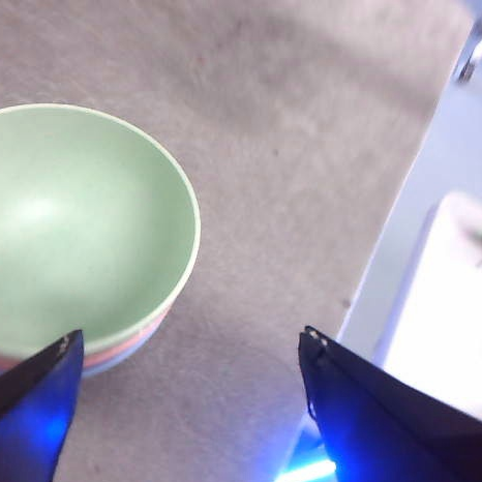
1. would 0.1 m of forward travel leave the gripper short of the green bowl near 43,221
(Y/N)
Y
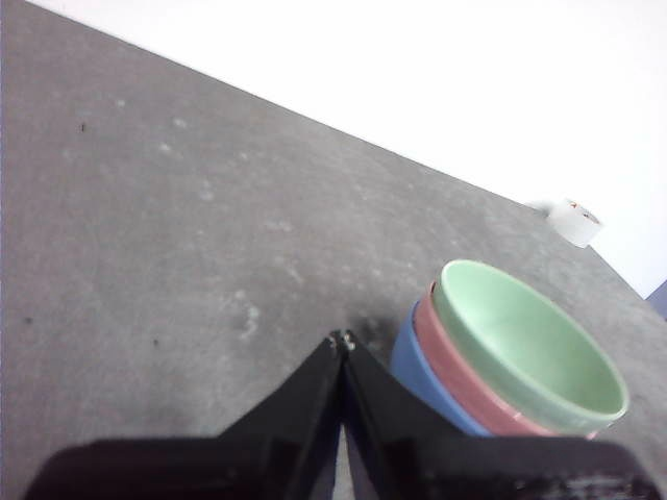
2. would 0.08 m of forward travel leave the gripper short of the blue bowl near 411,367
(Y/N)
Y
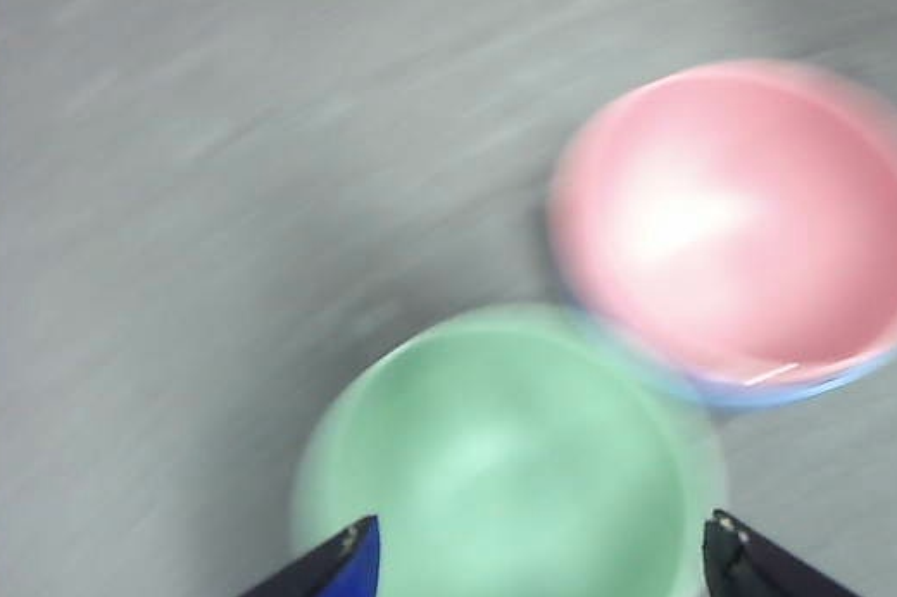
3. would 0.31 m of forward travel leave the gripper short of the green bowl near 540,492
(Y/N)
N
